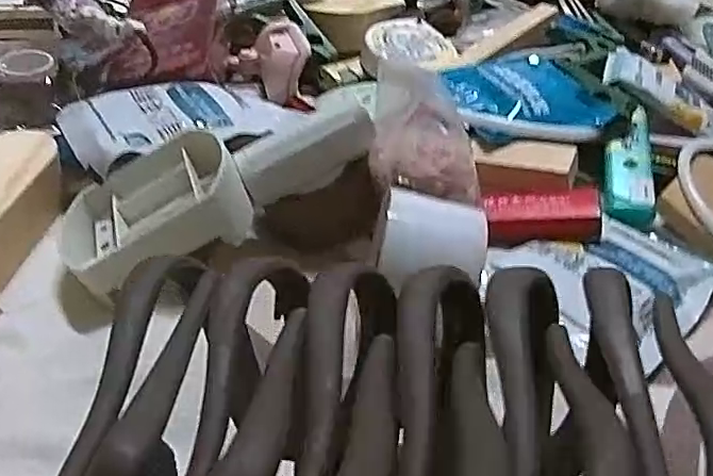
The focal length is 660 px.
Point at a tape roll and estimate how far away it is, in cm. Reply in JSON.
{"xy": [423, 234], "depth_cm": 17.3}
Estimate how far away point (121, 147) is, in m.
0.21
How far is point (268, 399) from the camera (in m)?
0.09
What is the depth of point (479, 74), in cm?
28.5
